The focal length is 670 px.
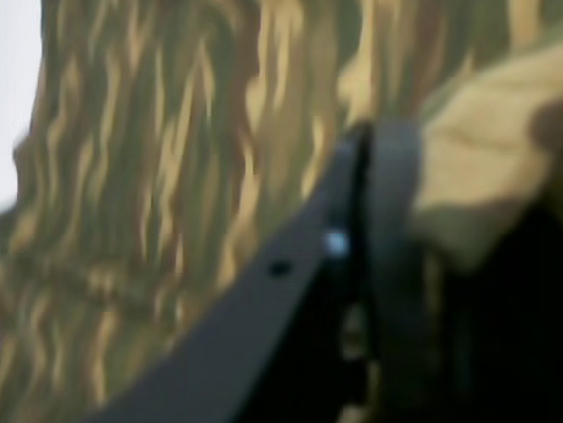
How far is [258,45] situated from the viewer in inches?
12.98

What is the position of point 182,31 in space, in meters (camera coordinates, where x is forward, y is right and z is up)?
(0.390, -0.051, 0.100)

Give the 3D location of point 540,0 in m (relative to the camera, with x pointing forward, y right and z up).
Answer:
(0.197, 0.081, 0.066)

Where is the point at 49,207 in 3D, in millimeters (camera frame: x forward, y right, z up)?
(498, -151, 3)

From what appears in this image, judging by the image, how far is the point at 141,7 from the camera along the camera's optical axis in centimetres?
43.3

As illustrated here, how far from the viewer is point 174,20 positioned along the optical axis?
398 mm

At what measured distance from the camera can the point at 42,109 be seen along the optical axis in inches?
21.08

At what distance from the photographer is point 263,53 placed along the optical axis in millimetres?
326

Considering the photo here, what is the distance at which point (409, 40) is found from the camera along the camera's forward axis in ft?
0.80

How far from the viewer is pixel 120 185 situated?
1.390 ft

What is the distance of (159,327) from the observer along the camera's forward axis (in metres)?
0.35

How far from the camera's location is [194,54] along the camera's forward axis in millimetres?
377
